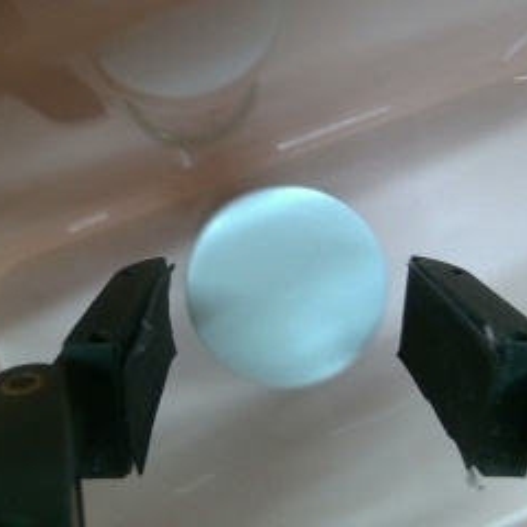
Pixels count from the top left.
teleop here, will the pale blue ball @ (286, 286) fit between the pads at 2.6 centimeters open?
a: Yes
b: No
b: No
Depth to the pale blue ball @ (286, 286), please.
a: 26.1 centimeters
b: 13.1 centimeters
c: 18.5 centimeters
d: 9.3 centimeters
d: 9.3 centimeters
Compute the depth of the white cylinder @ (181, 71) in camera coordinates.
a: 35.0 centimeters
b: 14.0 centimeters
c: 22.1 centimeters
b: 14.0 centimeters
